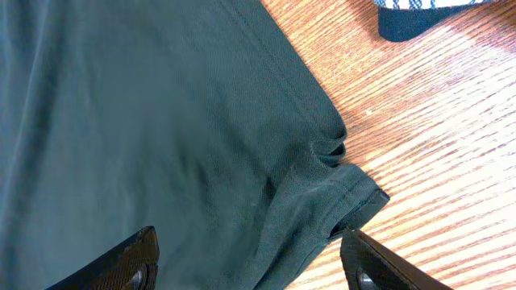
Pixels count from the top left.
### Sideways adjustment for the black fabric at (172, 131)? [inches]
2.5 in left

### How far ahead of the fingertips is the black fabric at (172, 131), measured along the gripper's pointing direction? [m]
About 0.110 m

